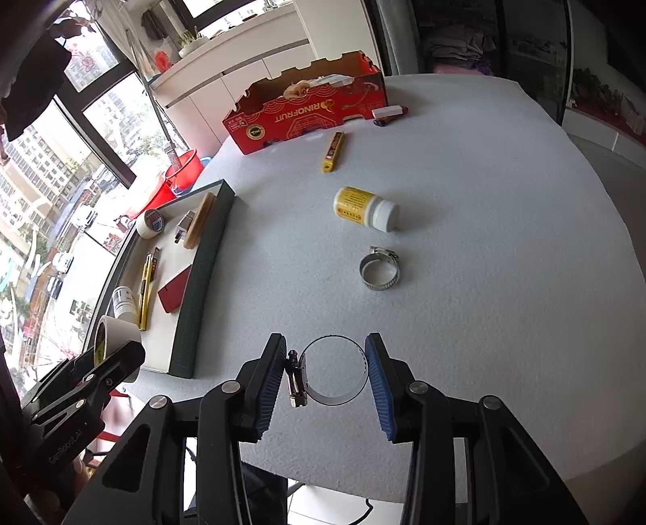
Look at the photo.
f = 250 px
How long is the yellow-labelled bottle physically?
=> I'd put the yellow-labelled bottle at 6.7 centimeters.
From this vantage point, how far off is the yellow-labelled bottle?
=> I'd say 23.0 centimeters.
